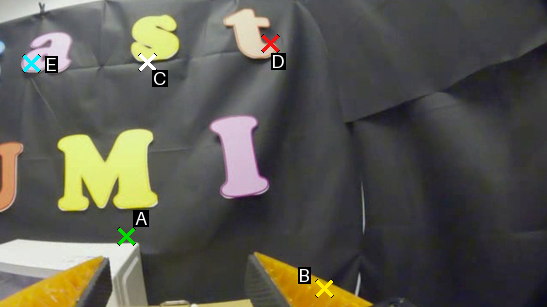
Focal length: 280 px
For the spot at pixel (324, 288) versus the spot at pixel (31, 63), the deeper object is the spot at pixel (31, 63).
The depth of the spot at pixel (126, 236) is 78 centimetres.
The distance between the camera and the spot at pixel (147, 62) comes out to 88 centimetres.
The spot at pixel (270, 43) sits 103 centimetres from the camera.
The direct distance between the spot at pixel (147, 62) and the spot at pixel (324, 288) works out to 101 centimetres.
